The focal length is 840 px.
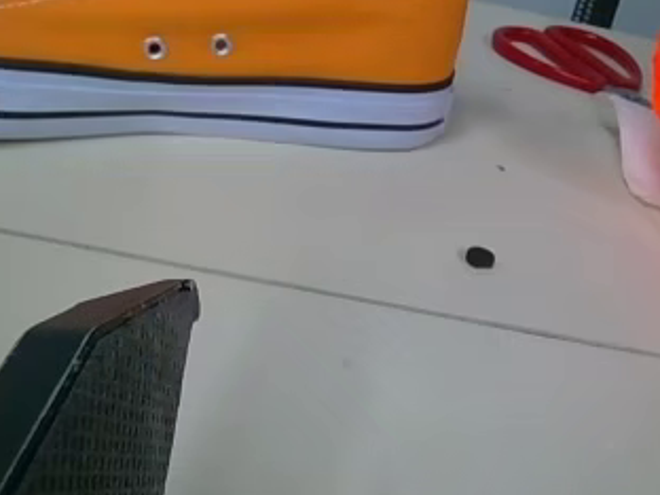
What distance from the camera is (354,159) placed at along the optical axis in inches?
13.13

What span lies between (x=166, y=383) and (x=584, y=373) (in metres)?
0.175

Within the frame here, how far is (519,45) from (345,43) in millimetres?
198

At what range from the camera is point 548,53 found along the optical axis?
45.9 centimetres

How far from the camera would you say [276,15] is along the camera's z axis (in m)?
0.294

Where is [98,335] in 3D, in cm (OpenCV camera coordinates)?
(-2.1, 0.8, 7.7)

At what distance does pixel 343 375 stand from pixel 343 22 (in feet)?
0.454

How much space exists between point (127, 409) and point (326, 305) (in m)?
0.172

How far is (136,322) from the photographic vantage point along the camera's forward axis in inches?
3.37

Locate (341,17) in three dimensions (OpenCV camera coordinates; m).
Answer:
(0.005, -0.082, 0.301)

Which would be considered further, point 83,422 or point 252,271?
point 252,271

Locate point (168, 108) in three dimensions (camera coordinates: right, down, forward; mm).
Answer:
(-56, -49, 301)

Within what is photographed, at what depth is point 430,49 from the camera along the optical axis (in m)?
0.322

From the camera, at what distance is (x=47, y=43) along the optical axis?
27.9 cm

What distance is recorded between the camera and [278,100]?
0.312 meters

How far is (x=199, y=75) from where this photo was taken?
29.8 cm

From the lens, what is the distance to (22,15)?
0.274 metres

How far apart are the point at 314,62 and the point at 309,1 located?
0.075 feet

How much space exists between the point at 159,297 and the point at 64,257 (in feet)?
0.557

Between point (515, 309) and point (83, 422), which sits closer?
point (83, 422)
